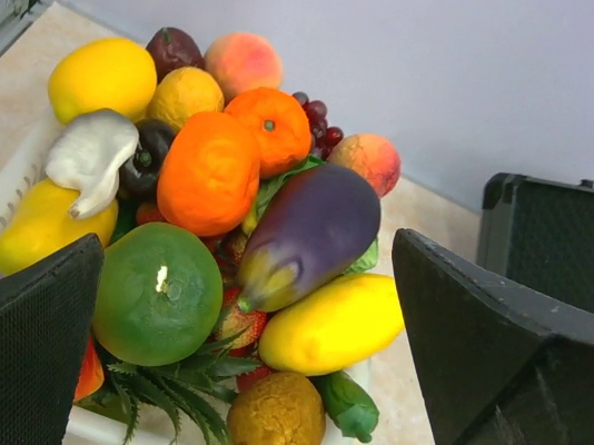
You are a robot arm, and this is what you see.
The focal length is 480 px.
Which of the eggplant near x=316, y=230 or the yellow fruit near x=102, y=77 leaves more empty space between itself and the bottom of the image?
Answer: the yellow fruit
If the robot collected items in top-down order as shown in the photo, which of the peach near x=365, y=152 or the eggplant near x=316, y=230 would be collected earlier?
Answer: the peach
Interpolating halfway from the peach near x=365, y=152 toward the yellow fruit near x=102, y=77, is the new point to the right or left of where you started?
Answer: left
If the arm adds an item to the right end of the row formed by the peach near x=365, y=152 and the yellow fruit near x=102, y=77, which one does it go next to, the yellow fruit near x=102, y=77 or the peach near x=365, y=152?
Answer: the peach
